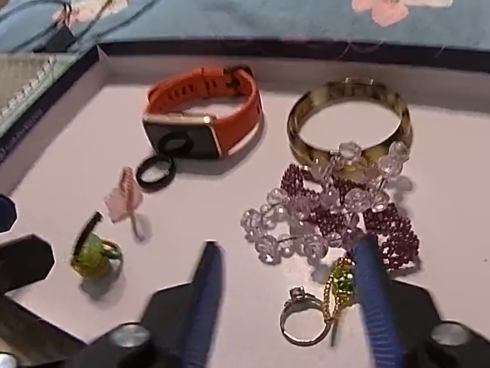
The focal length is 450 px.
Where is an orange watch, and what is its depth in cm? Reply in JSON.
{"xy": [178, 134], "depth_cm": 21.9}
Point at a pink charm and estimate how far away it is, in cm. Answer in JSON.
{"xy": [122, 203], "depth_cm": 20.7}
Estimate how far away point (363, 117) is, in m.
0.23
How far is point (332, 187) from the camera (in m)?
0.19
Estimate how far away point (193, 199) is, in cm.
20.8
